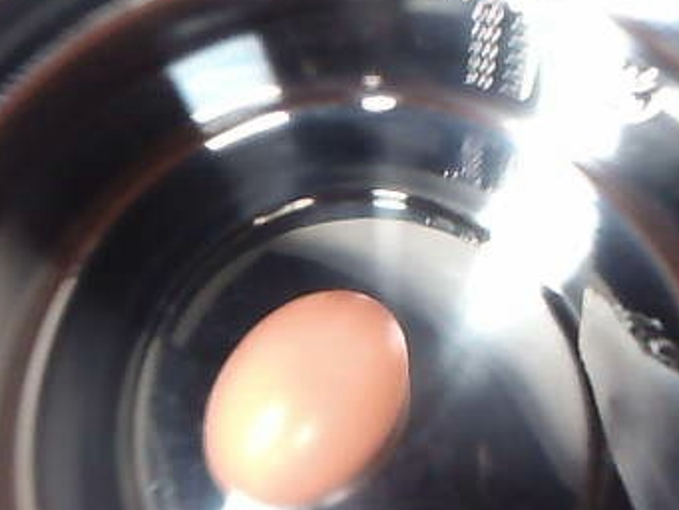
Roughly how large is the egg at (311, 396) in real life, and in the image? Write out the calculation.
Real size ≈ 5.9 cm
Edges: (225, 493), (388, 311)
Size in the image = √((388 − 225)² + (493 − 311)²) = 244 px
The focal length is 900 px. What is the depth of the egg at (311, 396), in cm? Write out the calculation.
Depth = focal length × real size ÷ size in the image = 900 × 5.9 ÷ 244 = 21.8 cm
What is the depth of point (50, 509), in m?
0.238
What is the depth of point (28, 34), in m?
0.201
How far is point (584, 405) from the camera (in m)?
0.249
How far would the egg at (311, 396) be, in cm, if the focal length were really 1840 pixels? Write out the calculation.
Depth = focal length × real size ÷ size in the image = 1840 × 5.9 ÷ 244 = 44.5 cm
